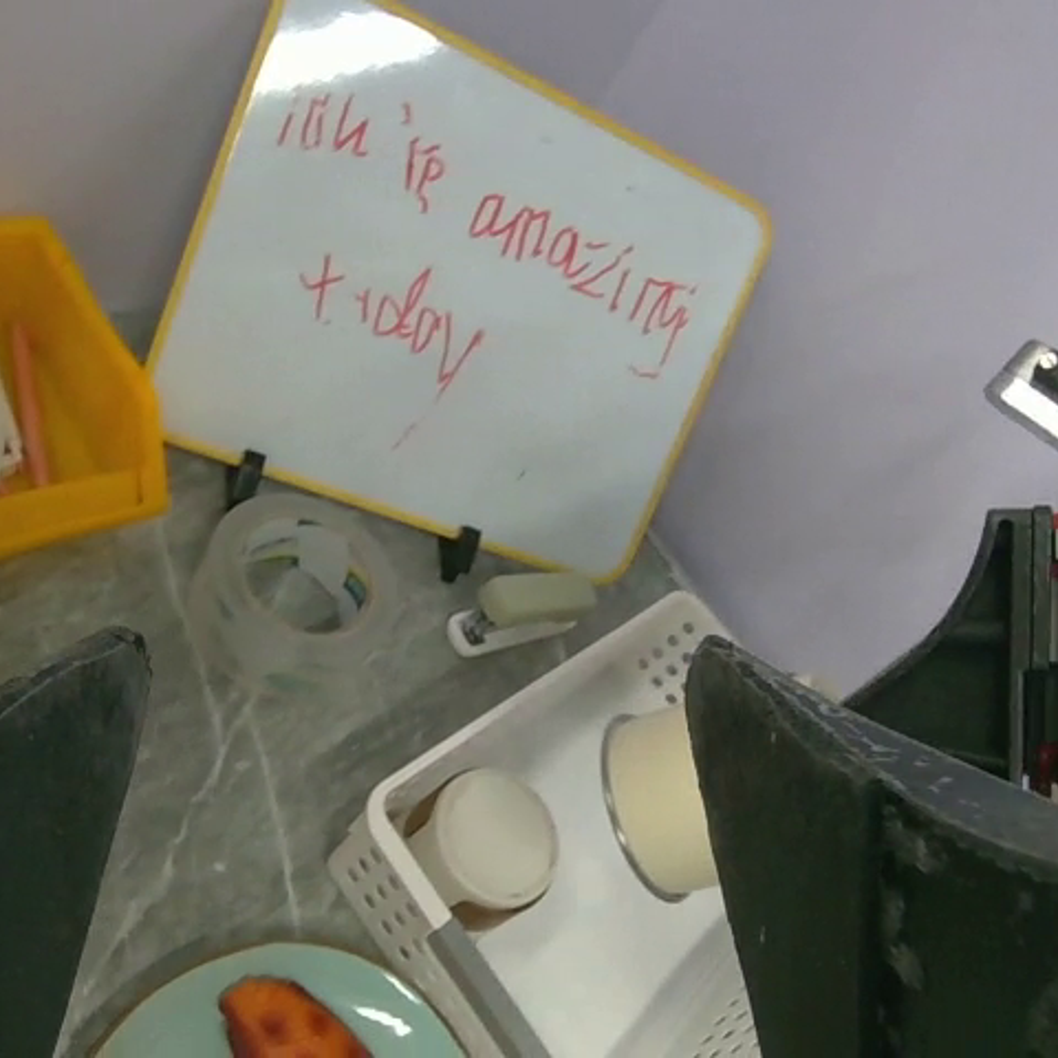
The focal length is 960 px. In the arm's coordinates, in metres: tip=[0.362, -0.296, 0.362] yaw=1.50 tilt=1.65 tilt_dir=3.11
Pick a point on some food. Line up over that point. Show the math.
Food: at (270, 1008)
Going straight down, the gripper lands: below the picture
Offset right in the picture ≈ 0.082 m
Offset up in the picture ≈ 0.045 m
Picture right, in the arm's axes = (cos(yaw), sin(yaw)) = (cos(1.50), sin(1.50)) = (0.071, 0.997)
Picture up, in the arm's axes = (-sin(yaw), cos(yaw)) = (-0.997, 0.071)
Move = offset right × picture right + offset up × picture up = 0.082 × (0.071, 0.997) + 0.045 × (-0.997, 0.071) = (-0.039, 0.085) m
Target = tip + move = (0.362, -0.296) + (-0.039, 0.085) = (0.323, -0.211) m
Distance to move = √((-0.039)² + 0.085²) = 0.094 m
Already lined up (within 0.02 m)? 0.094 ≥ 0.02, so no
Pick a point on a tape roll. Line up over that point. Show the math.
Tape roll: at (320, 585)
Going straight down, the gripper lands: below the picture
Offset right in the picture ≈ 0.083 m
Offset up in the picture ≈ 0.294 m
Picture right, in the arm's axes = (cos(yaw), sin(yaw)) = (cos(1.50), sin(1.50)) = (0.071, 0.997)
Picture up, in the arm's axes = (-sin(yaw), cos(yaw)) = (-0.997, 0.071)
Move = offset right × picture right + offset up × picture up = 0.083 × (0.071, 0.997) + 0.294 × (-0.997, 0.071) = (-0.287, 0.104) m
Target = tip + move = (0.362, -0.296) + (-0.287, 0.104) = (0.075, -0.192) m
Distance to move = √((-0.287)² + 0.104²) = 0.305 m
Already lined up (within 0.02 m)? 0.305 ≥ 0.02, so no
